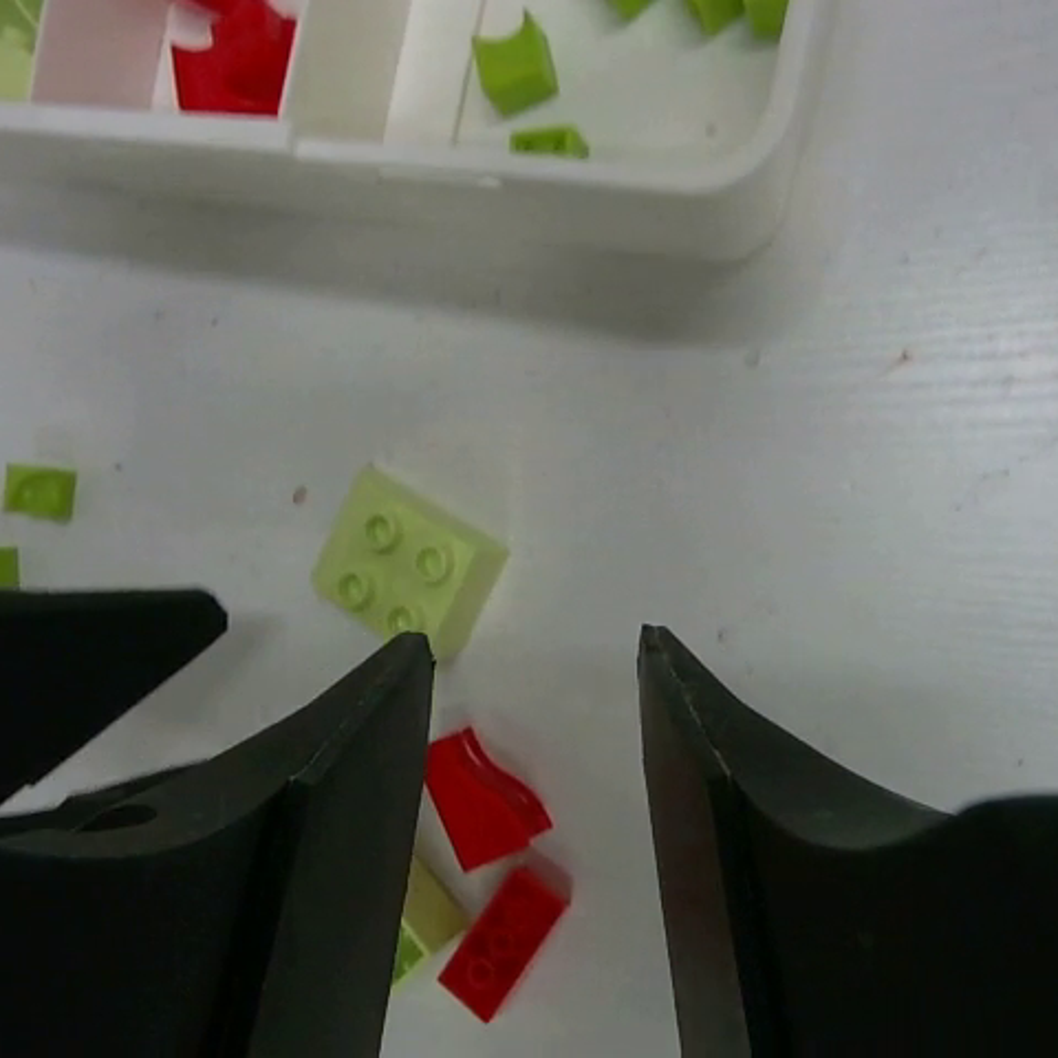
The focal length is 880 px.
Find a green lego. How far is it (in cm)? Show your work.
Pixel: (400, 563)
Edges: (334, 524), (479, 612)
Size in the image = sqrt((479 - 334)**2 + (612 - 524)**2) = 170 px
Actual size ~ 4.3 cm
Depth = focal length * actual size / size in the image = 880 * 4.3 / 170 = 22.3 cm
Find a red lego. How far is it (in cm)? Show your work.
Pixel: (494, 816)
Edges: (456, 731), (511, 854)
Size in the image = sqrt((511 - 456)**2 + (854 - 731)**2) = 135 px
Actual size ~ 3.4 cm
Depth = focal length * actual size / size in the image = 880 * 3.4 / 135 = 22.2 cm
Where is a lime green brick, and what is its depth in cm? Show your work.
Pixel: (38, 490)
Edges: (6, 489), (74, 496)
Size in the image = sqrt((74 - 6)**2 + (496 - 489)**2) = 68 px
Actual size ~ 2.0 cm
Depth = focal length * actual size / size in the image = 880 * 2.0 / 68 = 25.9 cm
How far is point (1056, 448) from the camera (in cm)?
17.8
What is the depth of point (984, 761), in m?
0.18
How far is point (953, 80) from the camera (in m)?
0.19
